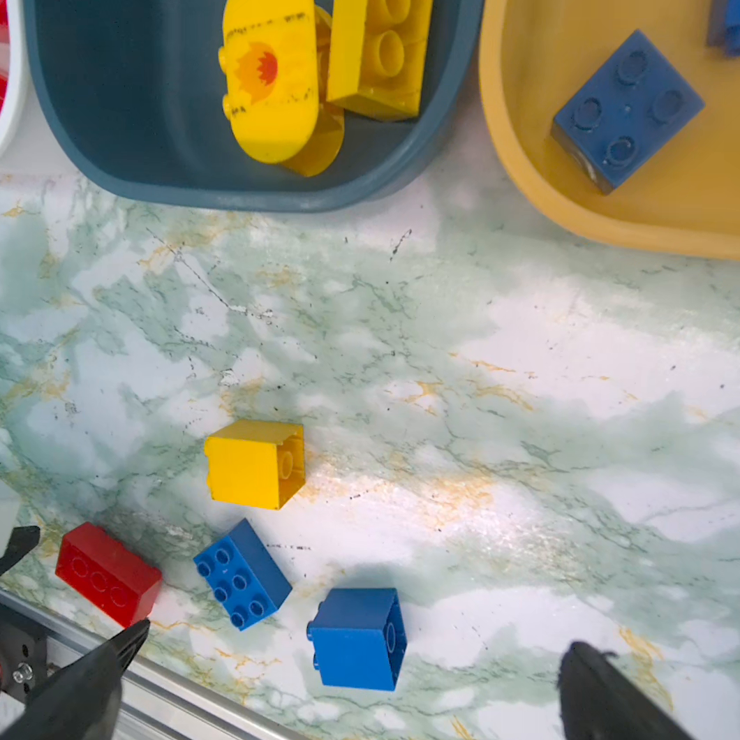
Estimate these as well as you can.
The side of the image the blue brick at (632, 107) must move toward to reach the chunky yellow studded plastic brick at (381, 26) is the left.
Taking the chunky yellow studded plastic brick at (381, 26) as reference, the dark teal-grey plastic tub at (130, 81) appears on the left side in the photo.
